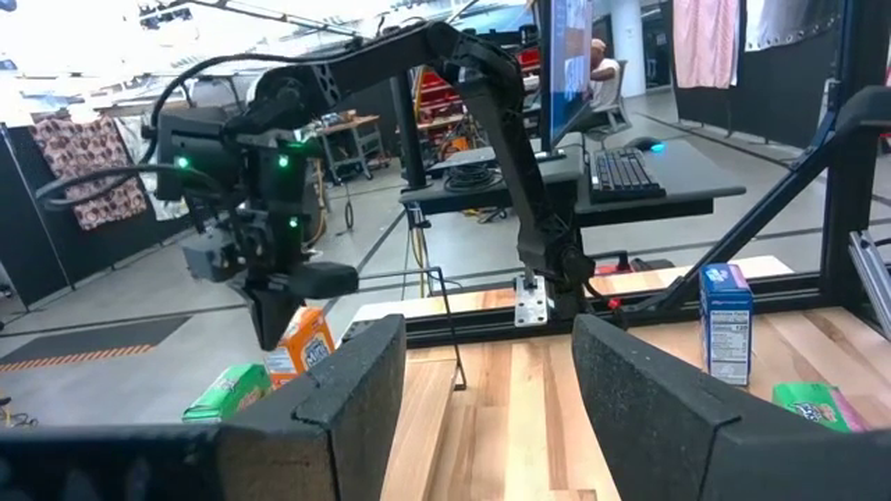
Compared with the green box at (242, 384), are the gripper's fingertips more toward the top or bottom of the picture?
Top
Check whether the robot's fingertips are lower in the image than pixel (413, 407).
No
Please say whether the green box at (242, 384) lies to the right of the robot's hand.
No
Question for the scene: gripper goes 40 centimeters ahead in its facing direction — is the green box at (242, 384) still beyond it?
No
